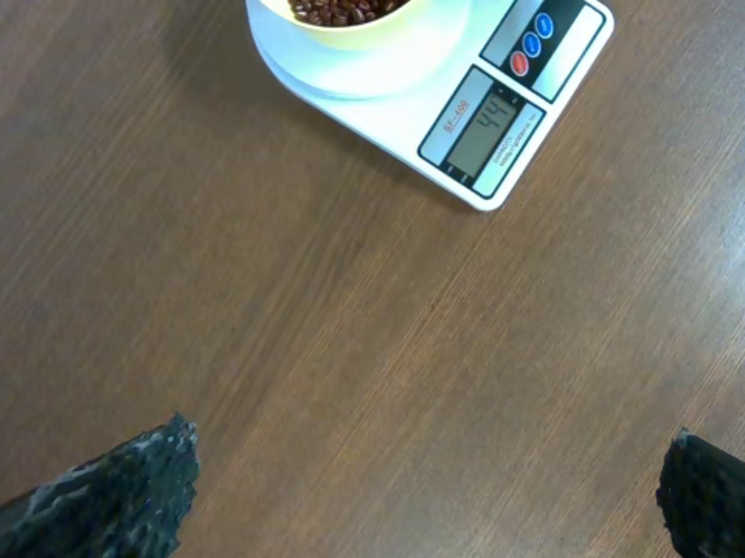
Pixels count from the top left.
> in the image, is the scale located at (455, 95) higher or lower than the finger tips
higher
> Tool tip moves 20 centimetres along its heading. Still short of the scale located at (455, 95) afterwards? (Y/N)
Y
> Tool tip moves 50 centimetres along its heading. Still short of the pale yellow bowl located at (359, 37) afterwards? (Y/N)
N
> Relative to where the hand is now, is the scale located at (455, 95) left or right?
right
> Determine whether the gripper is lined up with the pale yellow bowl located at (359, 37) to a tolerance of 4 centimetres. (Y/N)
N
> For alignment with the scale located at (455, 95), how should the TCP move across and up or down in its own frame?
1.2 centimetres right; 3.7 centimetres up
